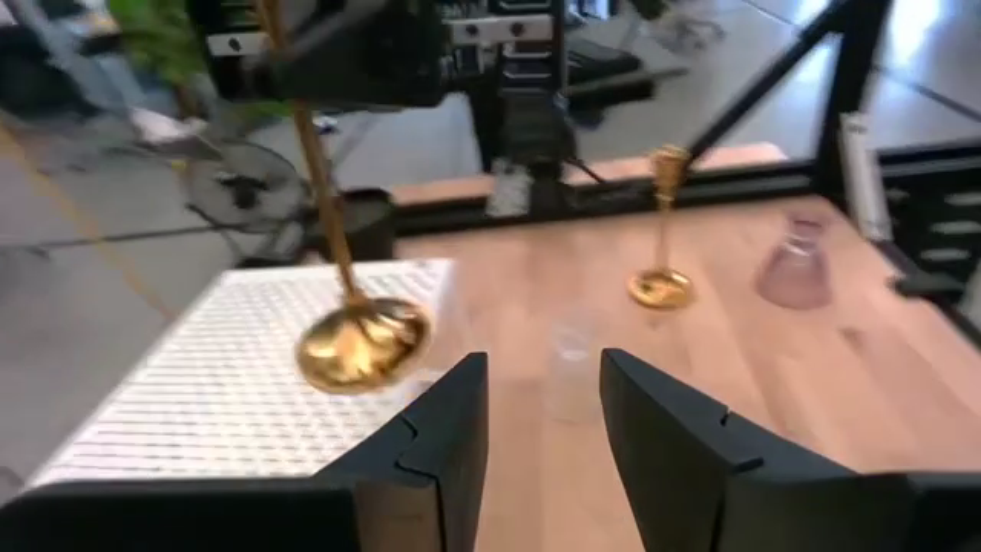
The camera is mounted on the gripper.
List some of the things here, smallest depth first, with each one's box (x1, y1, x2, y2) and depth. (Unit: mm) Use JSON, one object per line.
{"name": "clear drinking glass", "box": [546, 317, 599, 423], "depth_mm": 452}
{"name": "pink glass vase", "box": [756, 213, 832, 310], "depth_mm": 491}

